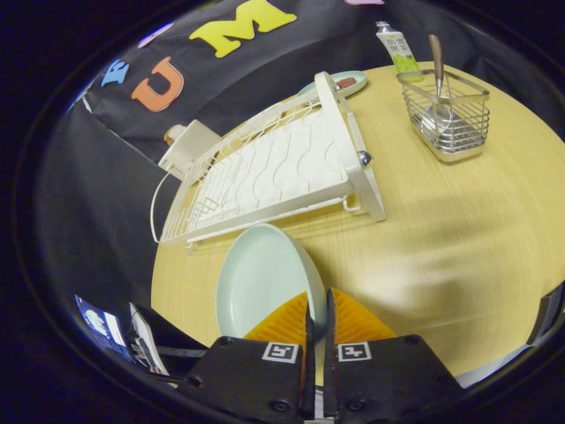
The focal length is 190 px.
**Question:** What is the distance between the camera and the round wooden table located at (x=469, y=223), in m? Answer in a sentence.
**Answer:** Measured from the camera, the round wooden table located at (x=469, y=223) is 0.115 m away.

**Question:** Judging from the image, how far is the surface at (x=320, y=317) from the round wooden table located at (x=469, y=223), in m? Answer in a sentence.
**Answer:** In the real scene, the surface at (x=320, y=317) and the round wooden table located at (x=469, y=223) are separated by 0.171 m, point to point.

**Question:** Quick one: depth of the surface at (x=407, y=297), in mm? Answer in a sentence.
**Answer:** The camera is separated from the surface at (x=407, y=297) by 121 mm.

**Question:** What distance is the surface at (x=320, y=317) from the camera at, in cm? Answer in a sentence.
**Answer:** The distance from the camera to the surface at (x=320, y=317) is 10.0 cm.

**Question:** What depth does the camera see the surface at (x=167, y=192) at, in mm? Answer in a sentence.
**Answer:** In this image, the depth of the surface at (x=167, y=192) is roughly 874 mm.

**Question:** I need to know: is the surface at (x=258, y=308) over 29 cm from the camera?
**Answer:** No.

